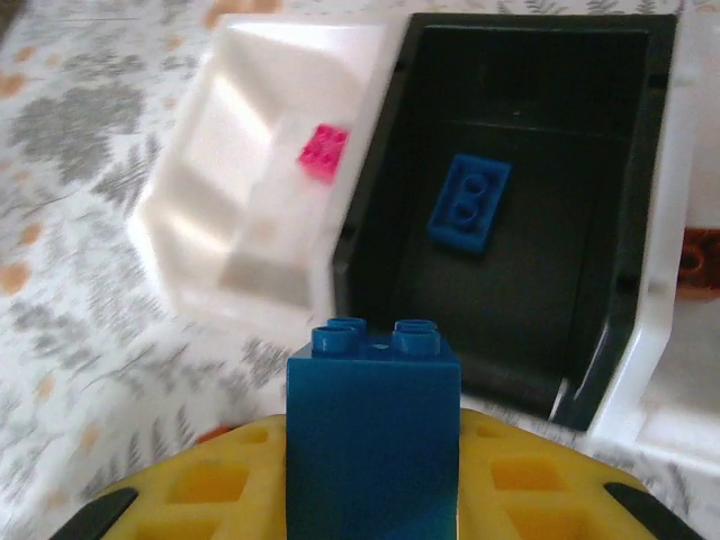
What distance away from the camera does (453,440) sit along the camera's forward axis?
0.08 metres

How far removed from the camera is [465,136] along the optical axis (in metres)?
0.28

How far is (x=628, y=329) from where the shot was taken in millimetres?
156

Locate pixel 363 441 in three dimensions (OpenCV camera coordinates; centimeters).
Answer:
(0.0, 3.1, 8.0)

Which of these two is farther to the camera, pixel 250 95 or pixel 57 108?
pixel 57 108

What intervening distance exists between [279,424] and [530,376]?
0.14m

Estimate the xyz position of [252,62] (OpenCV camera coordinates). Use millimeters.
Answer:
(-71, -133, 280)

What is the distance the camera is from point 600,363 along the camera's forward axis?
168 millimetres

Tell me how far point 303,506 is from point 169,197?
0.21 m

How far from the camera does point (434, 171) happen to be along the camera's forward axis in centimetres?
27.5

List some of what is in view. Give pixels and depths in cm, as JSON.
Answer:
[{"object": "dark blue brick", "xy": [374, 433], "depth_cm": 7.9}, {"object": "black tray", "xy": [563, 281], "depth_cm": 23.7}]

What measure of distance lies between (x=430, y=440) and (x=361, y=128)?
0.17 meters

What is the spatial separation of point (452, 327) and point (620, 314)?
0.10 meters

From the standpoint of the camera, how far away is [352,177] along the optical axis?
20.6 cm

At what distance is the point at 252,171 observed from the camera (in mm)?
312

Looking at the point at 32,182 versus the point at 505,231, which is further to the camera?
the point at 32,182

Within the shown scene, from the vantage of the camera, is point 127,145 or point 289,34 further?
point 127,145

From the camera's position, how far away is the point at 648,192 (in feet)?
0.55
